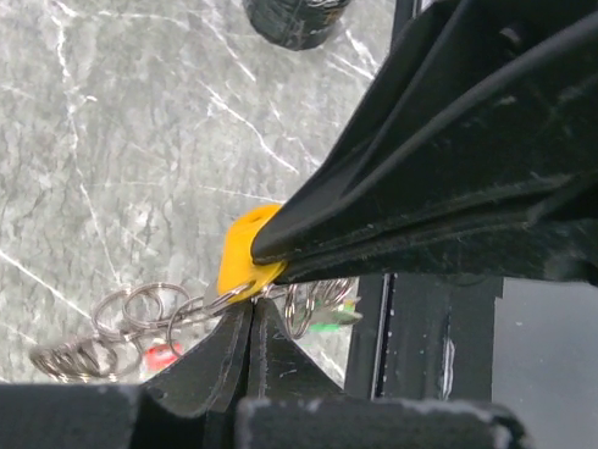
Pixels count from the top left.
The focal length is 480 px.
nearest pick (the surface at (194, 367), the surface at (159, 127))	surface at (194, 367)
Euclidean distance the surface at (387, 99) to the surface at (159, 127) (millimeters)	353
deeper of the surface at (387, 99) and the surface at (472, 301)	surface at (472, 301)
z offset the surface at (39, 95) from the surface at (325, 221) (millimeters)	308
